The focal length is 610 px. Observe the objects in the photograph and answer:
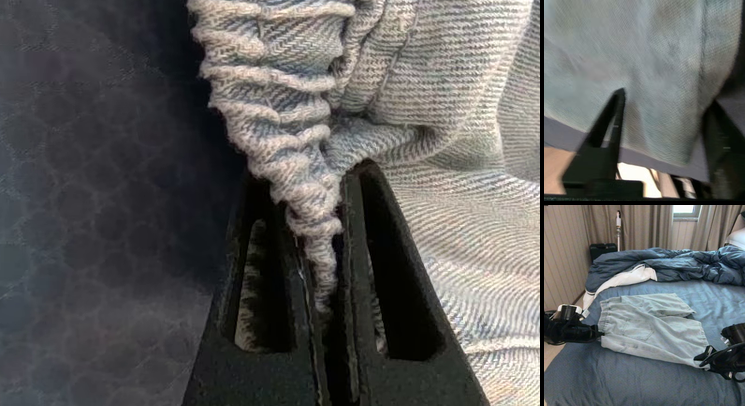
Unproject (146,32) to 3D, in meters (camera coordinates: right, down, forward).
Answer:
(-0.023, -0.032, 0.113)

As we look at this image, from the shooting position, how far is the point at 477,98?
11.9cm

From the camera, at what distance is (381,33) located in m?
0.110

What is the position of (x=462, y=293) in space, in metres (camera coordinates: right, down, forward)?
(0.044, 0.021, 0.142)

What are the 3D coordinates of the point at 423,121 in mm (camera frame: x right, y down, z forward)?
(30, -16, 121)

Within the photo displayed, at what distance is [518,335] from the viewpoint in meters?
0.149

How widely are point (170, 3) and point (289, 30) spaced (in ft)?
0.091

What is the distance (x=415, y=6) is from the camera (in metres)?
0.109

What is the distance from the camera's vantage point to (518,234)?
0.147 metres

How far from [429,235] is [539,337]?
0.044 m

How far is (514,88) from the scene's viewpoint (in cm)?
15.0

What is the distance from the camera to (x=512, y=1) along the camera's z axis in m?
0.114

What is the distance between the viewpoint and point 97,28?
108 millimetres

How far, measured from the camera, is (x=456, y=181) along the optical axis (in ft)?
0.450
